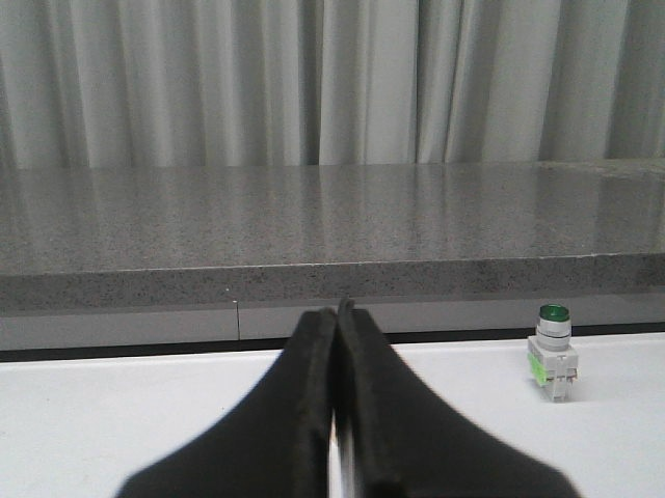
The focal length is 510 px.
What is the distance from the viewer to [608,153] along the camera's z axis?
1186 millimetres

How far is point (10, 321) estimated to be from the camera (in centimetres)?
52.1

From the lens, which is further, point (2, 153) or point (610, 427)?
point (2, 153)

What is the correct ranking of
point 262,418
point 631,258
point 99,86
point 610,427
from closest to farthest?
point 262,418, point 610,427, point 631,258, point 99,86

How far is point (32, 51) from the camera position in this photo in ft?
3.358

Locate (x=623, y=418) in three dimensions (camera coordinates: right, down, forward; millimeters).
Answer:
(241, 160, 426)

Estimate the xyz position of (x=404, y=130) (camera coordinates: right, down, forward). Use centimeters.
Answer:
(15.5, -20.8, 110.6)

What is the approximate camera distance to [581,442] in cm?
40.1

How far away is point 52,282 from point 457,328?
1.375 ft

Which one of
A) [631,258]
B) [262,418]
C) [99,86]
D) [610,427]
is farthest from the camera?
[99,86]

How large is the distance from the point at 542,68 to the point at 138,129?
88.5 cm

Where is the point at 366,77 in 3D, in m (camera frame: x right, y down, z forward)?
(0.071, -0.319, 1.095)

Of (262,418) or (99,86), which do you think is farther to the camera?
(99,86)

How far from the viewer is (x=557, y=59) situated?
3.681 ft

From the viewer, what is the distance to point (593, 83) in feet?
3.783

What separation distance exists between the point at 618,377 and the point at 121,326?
494 millimetres

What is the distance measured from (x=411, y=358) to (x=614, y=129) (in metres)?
0.932

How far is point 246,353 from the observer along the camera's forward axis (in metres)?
0.544

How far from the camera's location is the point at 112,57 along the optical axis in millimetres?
1050

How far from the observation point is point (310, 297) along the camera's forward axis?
1.744ft

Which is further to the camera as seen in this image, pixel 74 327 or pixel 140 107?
pixel 140 107

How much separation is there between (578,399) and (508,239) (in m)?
0.197

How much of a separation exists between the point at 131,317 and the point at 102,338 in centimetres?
4.2
